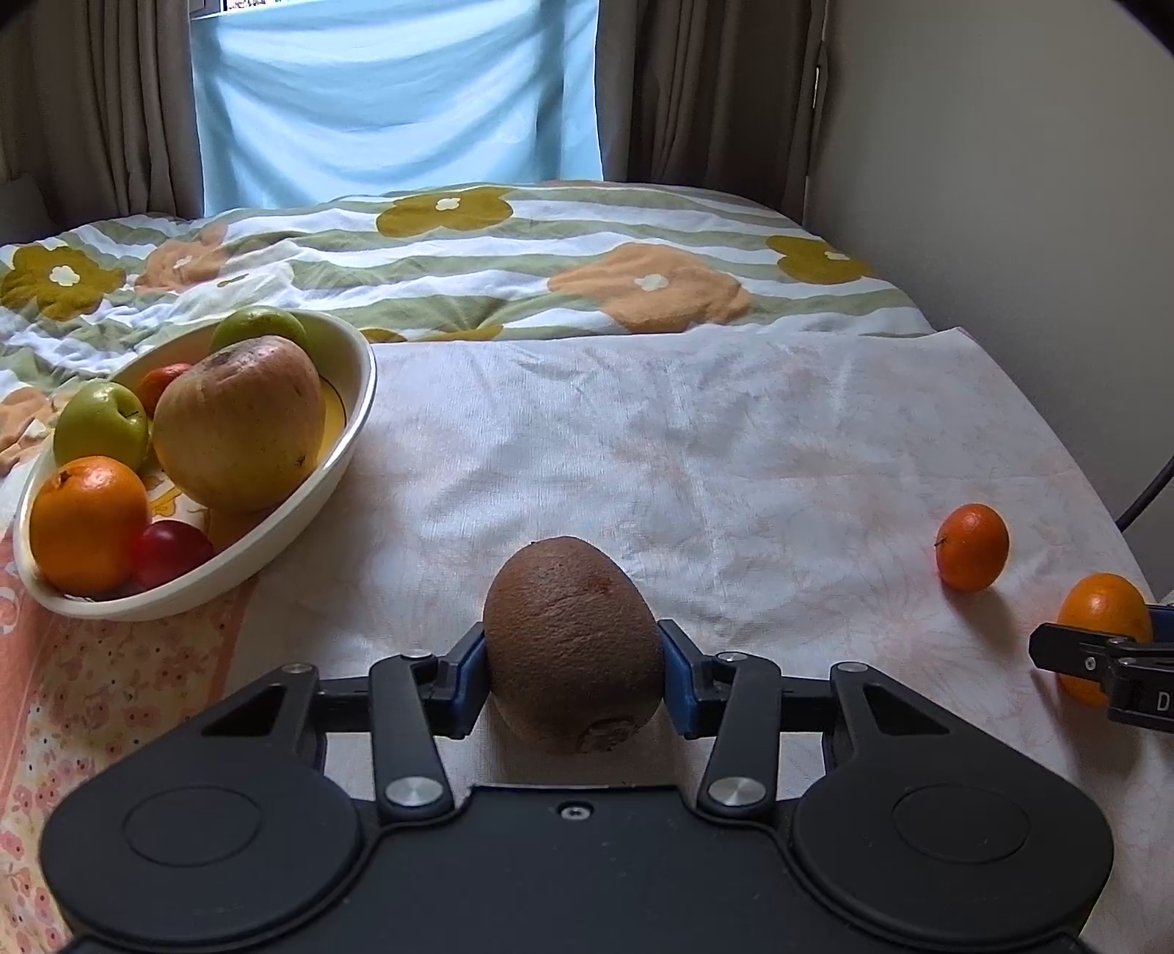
Suppose you skip the kiwi at (572, 637) except when it is farther from the camera than the small orange fruit at (972, 544). Do you skip the kiwi at (572, 637)? -> Yes.
Would the lens need a shorter focus distance for the kiwi at (572, 637) than for the small orange fruit at (972, 544)? -> Yes.
Quick one: tapping the small orange fruit at (972, 544) to move it nearer the kiwi at (572, 637). left or right side, as seen in the image? -> Right.
